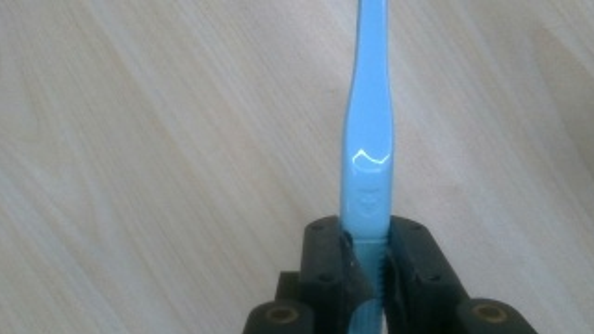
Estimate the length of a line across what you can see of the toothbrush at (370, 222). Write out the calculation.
Actual size ≈ 1.1 cm
Edges: (341, 221), (388, 223)
Size in pixels = sqrt((388 - 341)^2 + (223 - 221)^2) = 47 px
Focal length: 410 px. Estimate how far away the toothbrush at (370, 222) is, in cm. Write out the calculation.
Depth = focal length * actual size / size in pixels = 410 * 1.1 / 47 = 9.6 cm
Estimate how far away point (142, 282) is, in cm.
16.2
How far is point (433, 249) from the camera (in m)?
0.087
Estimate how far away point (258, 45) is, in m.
0.165
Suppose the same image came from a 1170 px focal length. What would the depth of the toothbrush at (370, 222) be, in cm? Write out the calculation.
Depth = focal length * actual size / size in pixels = 1170 * 1.1 / 47 = 27.4 cm
